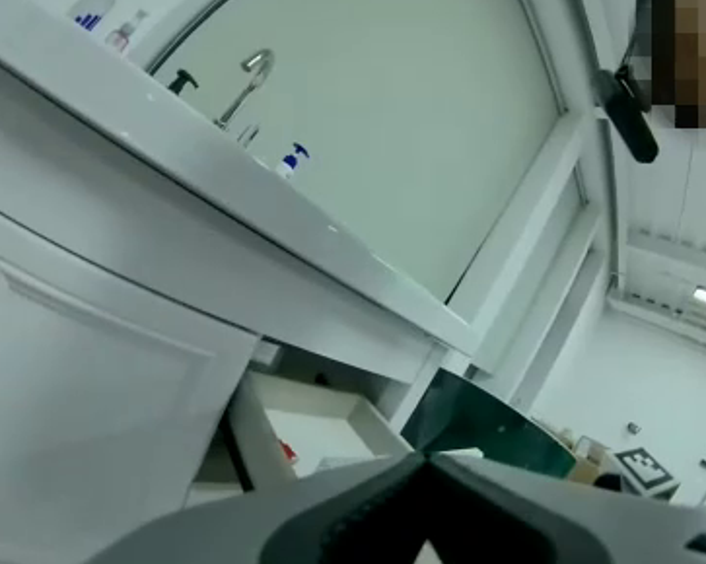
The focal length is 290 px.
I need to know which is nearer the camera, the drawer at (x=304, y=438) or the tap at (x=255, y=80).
the drawer
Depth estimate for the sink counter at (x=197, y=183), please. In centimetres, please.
roughly 22.0 cm
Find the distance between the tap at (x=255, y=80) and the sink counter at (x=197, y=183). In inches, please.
roughly 18.7 in
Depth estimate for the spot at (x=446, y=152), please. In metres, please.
roughly 1.218 m
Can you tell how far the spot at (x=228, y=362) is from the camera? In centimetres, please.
roughly 31.4 cm
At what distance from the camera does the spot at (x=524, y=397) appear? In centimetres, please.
roughly 246.0 cm
